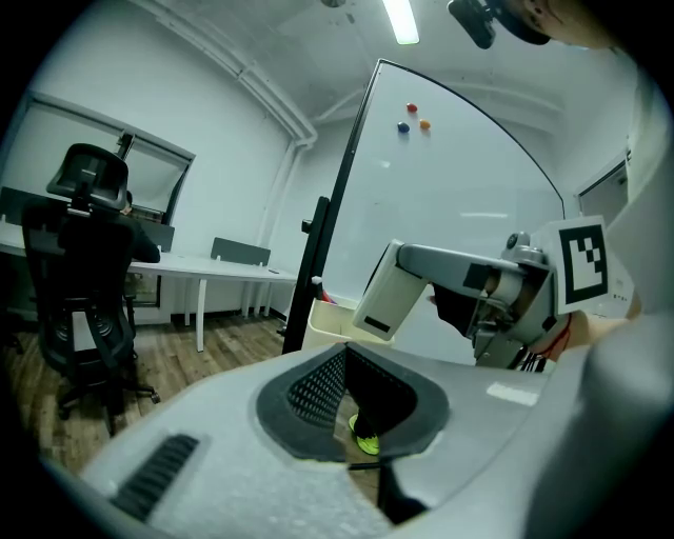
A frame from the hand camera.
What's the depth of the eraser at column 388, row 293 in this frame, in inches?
6.4

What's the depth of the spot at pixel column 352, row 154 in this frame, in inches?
10.9

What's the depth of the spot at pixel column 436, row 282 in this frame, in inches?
4.7

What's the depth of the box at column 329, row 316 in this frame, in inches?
9.2

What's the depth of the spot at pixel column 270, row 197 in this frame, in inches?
80.8

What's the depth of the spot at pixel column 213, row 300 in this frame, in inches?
64.1

